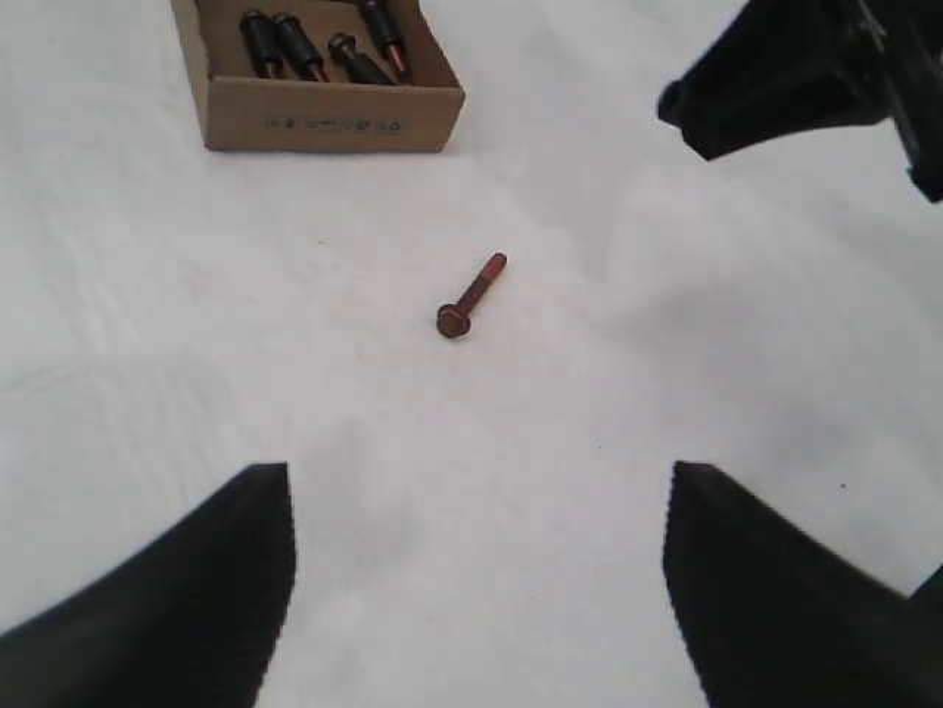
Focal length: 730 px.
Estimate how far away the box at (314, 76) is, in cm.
41.8
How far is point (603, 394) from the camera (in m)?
0.414
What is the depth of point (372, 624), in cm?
30.9
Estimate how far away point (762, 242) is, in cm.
53.7
